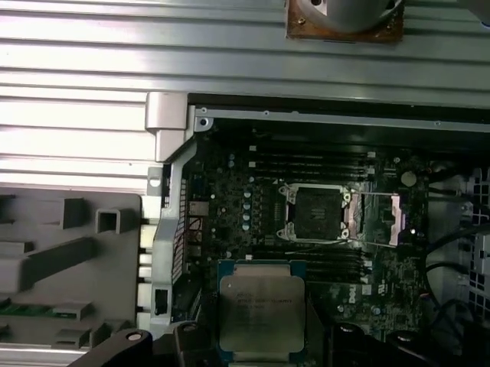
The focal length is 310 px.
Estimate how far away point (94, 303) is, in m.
0.402
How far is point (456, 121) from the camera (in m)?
0.240
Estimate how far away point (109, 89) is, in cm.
41.4
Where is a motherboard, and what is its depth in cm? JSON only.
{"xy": [339, 208], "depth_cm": 38.5}
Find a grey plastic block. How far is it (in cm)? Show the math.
Position in the image: (118, 221)
Edge pixels: (95, 221), (134, 221)
Apparent size = 134 − 95 = 39 px
Real size ≈ 5.0 cm
Depth = focal length × real size / apparent size = 310 × 5.0 / 39 = 39.7 cm
